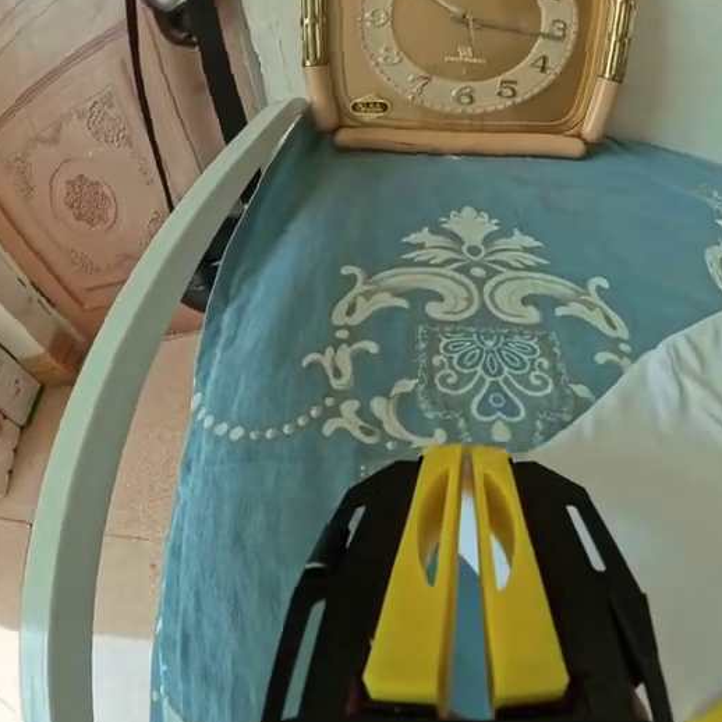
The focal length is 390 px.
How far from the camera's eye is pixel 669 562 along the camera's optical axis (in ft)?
0.699

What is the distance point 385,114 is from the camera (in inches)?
24.65

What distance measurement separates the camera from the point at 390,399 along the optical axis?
357mm

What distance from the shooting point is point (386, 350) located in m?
0.391

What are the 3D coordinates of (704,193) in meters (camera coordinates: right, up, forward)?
(0.594, 0.368, 0.522)

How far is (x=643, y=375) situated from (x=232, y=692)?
467mm

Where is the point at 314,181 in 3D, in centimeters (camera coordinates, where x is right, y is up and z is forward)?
(-8.3, 28.2, 60.7)

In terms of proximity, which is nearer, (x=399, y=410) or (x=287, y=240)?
(x=399, y=410)

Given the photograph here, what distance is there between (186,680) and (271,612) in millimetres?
101

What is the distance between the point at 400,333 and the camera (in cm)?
40.2

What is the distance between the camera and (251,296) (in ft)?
1.531

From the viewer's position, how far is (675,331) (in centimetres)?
35.7

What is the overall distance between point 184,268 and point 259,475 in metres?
0.206

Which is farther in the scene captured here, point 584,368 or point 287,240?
point 287,240

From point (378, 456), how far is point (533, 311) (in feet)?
0.759

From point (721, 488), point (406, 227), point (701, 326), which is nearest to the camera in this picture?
point (721, 488)

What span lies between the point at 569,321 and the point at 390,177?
0.366 m

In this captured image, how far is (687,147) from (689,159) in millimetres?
44

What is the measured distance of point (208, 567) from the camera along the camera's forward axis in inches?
11.47

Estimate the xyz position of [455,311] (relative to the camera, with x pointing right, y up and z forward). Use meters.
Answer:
(0.097, 0.055, 0.413)

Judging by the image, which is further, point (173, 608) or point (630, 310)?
point (630, 310)

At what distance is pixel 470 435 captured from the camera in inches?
12.74

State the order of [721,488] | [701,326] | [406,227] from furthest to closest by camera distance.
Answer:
[406,227] → [701,326] → [721,488]
